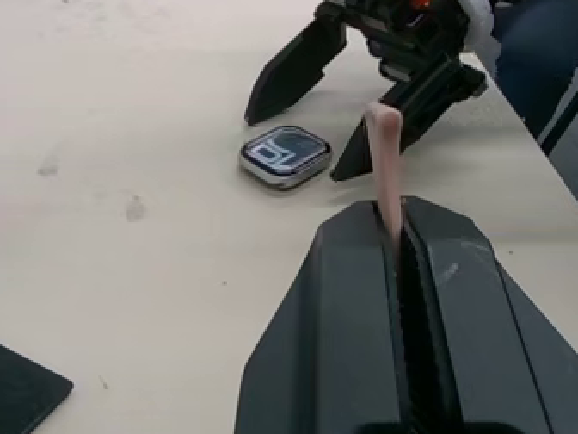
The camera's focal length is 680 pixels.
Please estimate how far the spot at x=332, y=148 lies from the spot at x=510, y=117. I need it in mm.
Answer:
113mm.
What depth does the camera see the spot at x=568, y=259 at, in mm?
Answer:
289mm.
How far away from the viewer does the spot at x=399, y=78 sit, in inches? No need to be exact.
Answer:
14in.
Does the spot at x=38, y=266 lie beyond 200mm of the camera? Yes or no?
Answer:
Yes.
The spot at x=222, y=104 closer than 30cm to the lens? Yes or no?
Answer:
No.
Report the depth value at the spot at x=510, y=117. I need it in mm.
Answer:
382mm.
